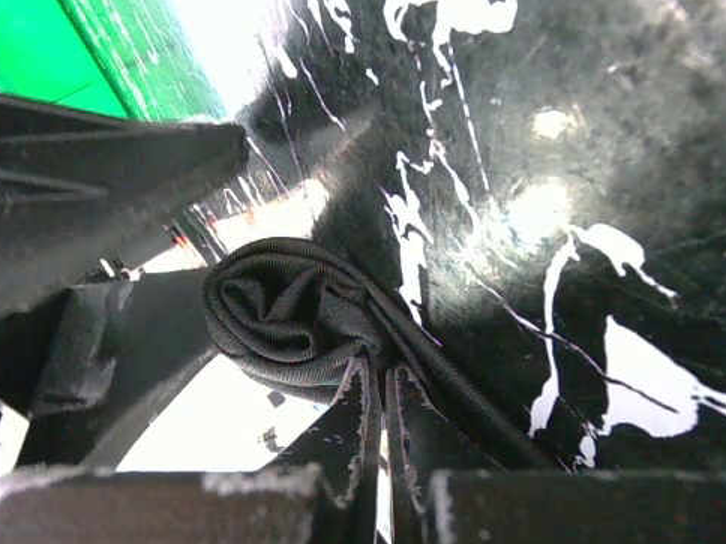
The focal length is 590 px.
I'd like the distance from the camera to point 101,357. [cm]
Looks like 18.8 cm.

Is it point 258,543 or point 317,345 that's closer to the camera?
Point 258,543 sits closer.

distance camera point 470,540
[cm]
Estimated at 3.1 cm.

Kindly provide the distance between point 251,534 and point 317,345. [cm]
Close to 11.0 cm.

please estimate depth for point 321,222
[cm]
14.9 cm from the camera.

